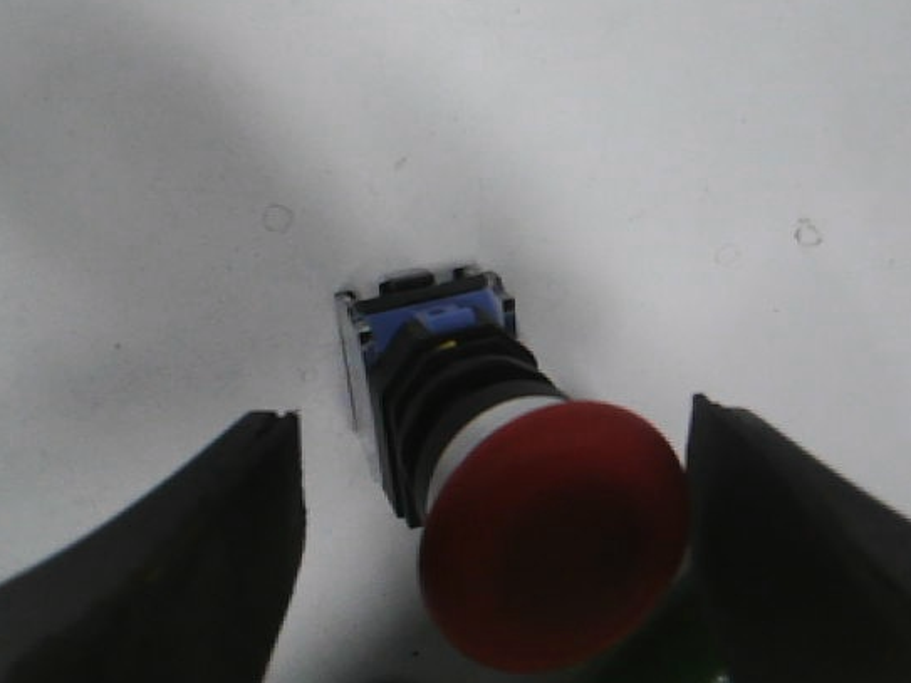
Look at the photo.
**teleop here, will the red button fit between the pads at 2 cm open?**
no

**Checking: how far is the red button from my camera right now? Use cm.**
about 10.5 cm

